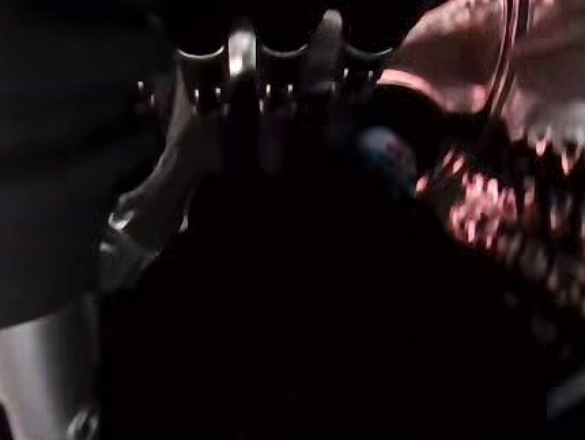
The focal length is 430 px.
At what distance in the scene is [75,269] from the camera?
0.060 meters

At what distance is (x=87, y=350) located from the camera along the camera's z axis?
7.0cm

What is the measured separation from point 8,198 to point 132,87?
0.021 metres

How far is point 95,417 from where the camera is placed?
0.253 ft

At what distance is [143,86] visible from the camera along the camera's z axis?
0.063 metres

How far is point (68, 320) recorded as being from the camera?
0.063m

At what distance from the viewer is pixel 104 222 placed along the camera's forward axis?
6.1cm

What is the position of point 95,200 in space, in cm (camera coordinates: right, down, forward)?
(-2.7, -0.3, 5.7)

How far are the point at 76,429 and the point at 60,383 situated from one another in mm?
13

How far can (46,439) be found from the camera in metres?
0.068

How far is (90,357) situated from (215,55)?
0.078 m

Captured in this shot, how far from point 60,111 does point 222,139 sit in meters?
0.097

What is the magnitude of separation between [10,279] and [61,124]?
23mm

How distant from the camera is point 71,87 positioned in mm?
47

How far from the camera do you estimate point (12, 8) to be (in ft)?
0.133

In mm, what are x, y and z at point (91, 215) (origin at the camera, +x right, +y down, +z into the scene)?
(-29, -1, 58)

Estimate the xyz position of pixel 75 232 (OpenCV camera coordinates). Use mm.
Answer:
(-31, 2, 57)
